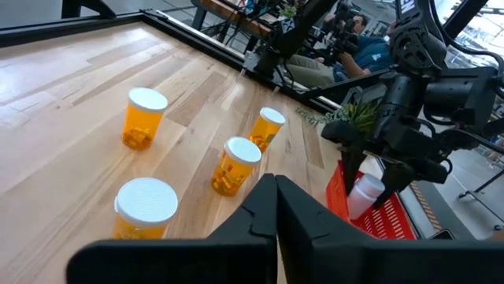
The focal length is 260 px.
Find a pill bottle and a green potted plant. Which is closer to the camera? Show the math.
Pill bottle: pixel (361, 194), depth ≈ 37.6 cm
Green potted plant: pixel (358, 114), depth ≈ 59.6 cm
Comparison: 37.6 < 59.6
Closer: pill bottle
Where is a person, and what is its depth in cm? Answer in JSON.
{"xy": [370, 50], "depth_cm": 192.4}
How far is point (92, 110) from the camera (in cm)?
34.5
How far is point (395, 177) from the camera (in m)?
0.387
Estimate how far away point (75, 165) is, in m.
0.269
